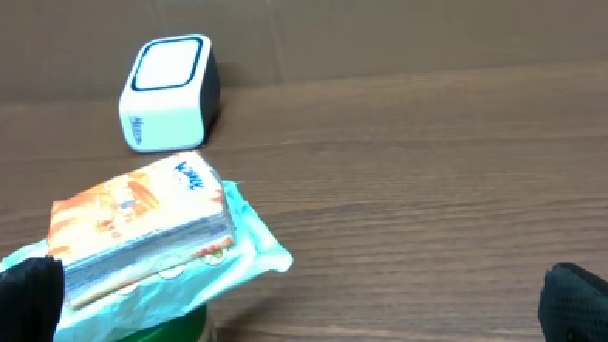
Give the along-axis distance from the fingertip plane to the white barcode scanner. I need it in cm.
Approx. 38.8 centimeters
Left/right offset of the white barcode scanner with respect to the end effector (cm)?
Left by 13.9 centimeters
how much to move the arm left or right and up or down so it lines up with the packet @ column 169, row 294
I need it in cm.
Left by 5.7 centimeters; down by 9.0 centimeters
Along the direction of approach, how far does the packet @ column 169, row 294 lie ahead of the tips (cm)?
Approx. 8.5 centimeters
